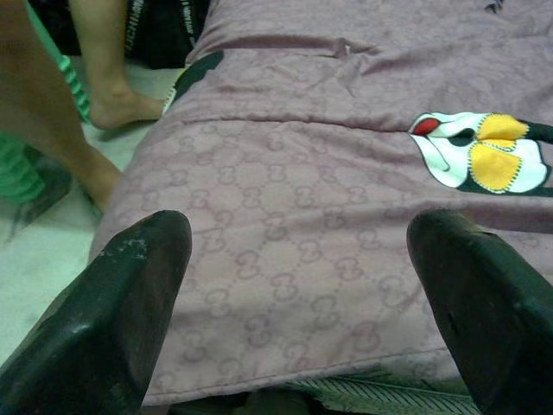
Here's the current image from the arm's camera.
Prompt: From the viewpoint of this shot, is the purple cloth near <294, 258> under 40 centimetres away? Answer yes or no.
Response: yes

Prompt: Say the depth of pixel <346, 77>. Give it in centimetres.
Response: 33.1 centimetres

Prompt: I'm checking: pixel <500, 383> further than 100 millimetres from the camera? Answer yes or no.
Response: no

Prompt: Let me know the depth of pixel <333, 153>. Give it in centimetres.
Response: 25.8 centimetres

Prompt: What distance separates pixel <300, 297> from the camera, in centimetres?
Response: 17.5 centimetres

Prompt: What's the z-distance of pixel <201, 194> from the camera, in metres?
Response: 0.231 metres

